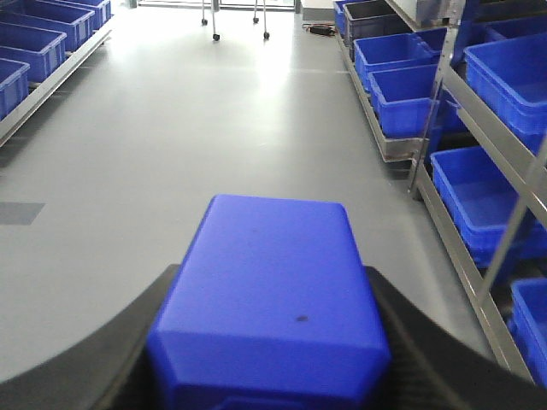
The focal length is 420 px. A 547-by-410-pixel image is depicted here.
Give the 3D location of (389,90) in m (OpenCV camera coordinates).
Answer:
(0.556, -0.483, 2.034)

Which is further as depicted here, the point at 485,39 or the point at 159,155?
the point at 159,155

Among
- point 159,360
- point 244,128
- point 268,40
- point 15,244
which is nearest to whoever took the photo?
point 159,360

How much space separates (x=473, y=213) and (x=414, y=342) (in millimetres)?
1493

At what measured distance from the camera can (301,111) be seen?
8.221 feet

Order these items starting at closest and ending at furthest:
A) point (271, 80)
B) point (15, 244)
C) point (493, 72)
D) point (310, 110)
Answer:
point (493, 72)
point (15, 244)
point (310, 110)
point (271, 80)

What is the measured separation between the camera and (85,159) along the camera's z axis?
2047 mm

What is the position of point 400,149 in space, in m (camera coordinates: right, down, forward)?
(0.544, -0.175, 1.813)

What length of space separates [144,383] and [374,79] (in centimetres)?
201.3

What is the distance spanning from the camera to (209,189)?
1865 mm

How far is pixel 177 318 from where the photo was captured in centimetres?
8.5

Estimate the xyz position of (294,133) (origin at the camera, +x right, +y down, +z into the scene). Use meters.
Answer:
(0.115, -0.310, 2.287)

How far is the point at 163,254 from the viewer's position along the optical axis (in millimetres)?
1532

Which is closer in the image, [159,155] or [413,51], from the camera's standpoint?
[159,155]

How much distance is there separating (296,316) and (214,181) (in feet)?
6.057

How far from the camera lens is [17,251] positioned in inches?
60.59

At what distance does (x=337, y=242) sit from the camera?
0.114 m

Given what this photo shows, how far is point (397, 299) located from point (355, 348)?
2.9 cm

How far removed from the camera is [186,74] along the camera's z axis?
2933 millimetres

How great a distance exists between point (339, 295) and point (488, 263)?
1.356m

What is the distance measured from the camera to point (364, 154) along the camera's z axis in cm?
211.4

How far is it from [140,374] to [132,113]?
2542 millimetres

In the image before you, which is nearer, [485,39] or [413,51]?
[485,39]
